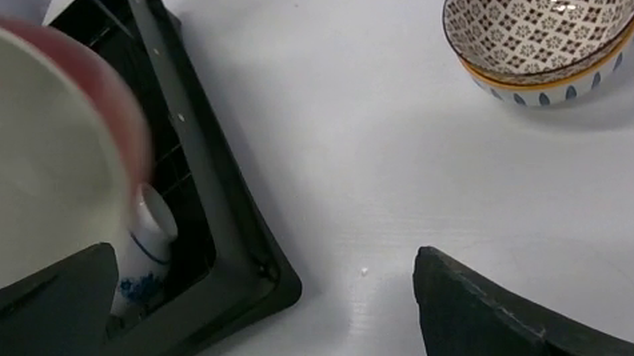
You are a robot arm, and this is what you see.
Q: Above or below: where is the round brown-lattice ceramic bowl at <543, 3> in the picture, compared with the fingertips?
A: Above.
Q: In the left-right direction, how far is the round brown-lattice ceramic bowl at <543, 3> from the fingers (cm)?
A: Right 19.1 centimeters.
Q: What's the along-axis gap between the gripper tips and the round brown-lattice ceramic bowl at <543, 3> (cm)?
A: 26.1 centimeters.
